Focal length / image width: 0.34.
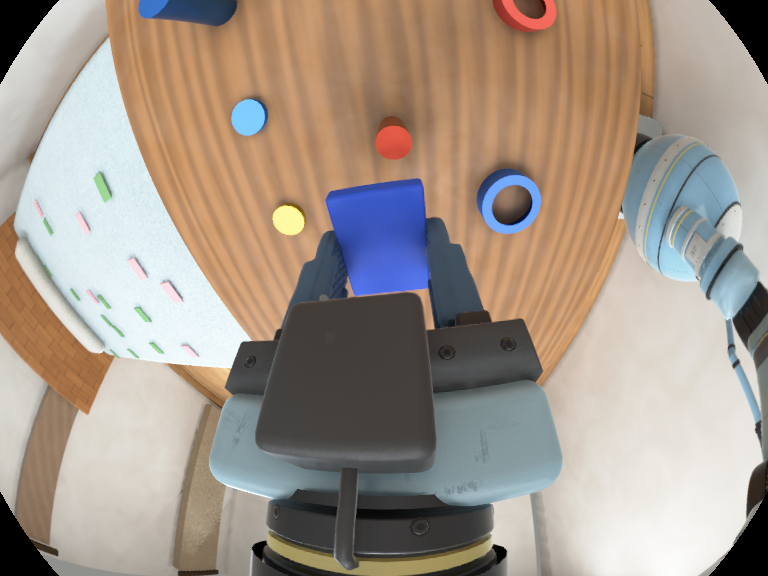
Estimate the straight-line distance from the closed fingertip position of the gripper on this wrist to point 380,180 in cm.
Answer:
11.3

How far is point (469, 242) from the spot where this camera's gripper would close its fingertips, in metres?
0.16

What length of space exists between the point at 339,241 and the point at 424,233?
0.05 meters

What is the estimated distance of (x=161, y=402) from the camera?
1.93 m

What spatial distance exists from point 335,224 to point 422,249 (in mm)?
50

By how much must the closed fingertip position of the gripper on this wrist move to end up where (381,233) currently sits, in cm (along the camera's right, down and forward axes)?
(-0.2, -0.2, -1.8)

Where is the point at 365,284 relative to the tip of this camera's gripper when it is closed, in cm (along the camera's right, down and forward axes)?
(-1.2, 2.5, 0.7)

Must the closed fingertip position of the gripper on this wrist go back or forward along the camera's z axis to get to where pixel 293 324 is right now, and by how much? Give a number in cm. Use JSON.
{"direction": "back", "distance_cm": 10.2}

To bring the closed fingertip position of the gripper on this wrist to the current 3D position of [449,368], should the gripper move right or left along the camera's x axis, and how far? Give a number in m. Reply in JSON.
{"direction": "right", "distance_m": 0.017}

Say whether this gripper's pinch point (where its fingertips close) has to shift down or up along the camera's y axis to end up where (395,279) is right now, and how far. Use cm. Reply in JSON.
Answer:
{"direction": "down", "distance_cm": 2.2}

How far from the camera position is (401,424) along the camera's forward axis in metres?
0.04

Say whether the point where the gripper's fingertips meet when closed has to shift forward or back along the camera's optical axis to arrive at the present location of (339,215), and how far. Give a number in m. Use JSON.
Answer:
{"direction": "back", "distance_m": 0.026}

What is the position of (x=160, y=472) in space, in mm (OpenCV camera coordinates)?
(-2397, 1979, 1557)

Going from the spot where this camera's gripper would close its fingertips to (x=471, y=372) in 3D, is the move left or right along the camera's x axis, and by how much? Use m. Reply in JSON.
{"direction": "right", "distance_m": 0.022}

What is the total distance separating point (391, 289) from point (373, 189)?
0.07 m

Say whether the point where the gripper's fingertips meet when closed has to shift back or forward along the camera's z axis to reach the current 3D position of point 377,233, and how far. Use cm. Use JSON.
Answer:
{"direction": "back", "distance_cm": 1.8}

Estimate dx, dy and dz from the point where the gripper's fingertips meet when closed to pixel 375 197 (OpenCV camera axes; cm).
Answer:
(-0.5, -1.7, -3.2)

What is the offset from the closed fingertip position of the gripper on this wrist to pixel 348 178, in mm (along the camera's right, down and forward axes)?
(-35, -79, 81)

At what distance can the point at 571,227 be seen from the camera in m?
0.26

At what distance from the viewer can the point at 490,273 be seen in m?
0.32
